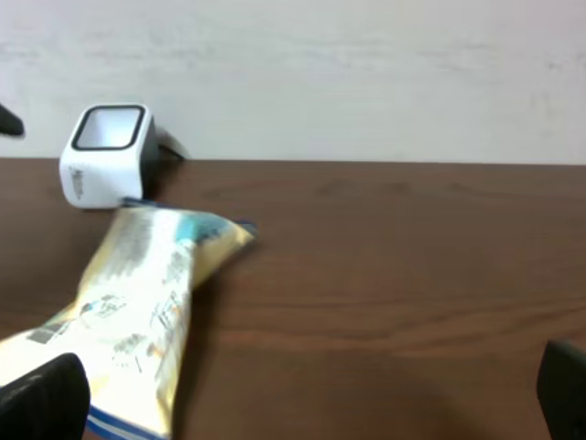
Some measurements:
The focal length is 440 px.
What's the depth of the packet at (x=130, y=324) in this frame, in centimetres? 28.4 centimetres from the camera.
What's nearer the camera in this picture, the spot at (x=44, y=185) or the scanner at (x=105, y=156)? The scanner at (x=105, y=156) is in front.
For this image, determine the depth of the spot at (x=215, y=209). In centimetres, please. Maybe 49.7 centimetres.
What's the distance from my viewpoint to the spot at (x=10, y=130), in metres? I'd say 0.246 metres.
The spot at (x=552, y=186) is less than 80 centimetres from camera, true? Yes
